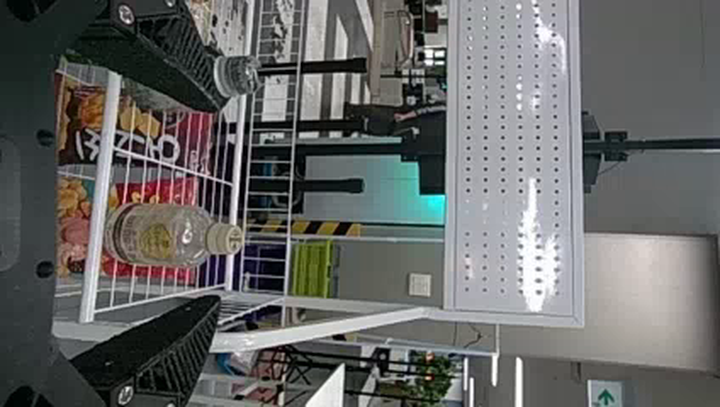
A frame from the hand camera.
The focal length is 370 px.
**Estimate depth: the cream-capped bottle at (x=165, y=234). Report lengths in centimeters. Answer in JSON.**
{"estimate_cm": 34.2}

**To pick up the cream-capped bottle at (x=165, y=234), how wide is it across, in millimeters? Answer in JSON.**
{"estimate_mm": 61}

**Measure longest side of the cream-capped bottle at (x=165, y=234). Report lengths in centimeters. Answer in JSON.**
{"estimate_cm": 13.0}

